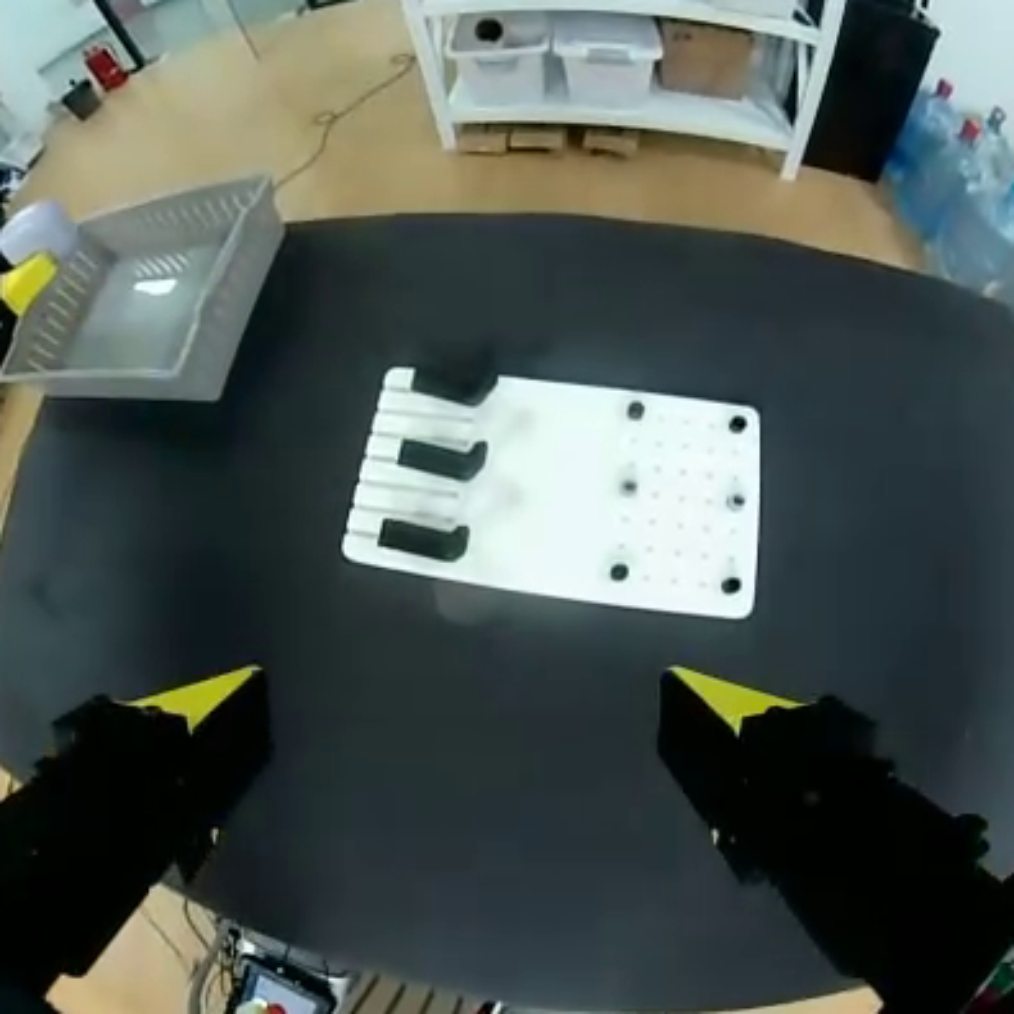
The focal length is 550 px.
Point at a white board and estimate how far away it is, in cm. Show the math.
Pixel: (596, 504)
Opposite edges: (545, 594), (572, 385)
Span in pixels = √((572 - 545)² + (594 - 385)²) = 211 px
Physical span ≈ 15.7 cm
Depth = focal length × physical span / span in pixels = 550 × 15.7 / 211 = 40.9 cm
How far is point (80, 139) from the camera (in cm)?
234.9
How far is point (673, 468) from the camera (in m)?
0.38
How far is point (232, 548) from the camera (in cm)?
41.2
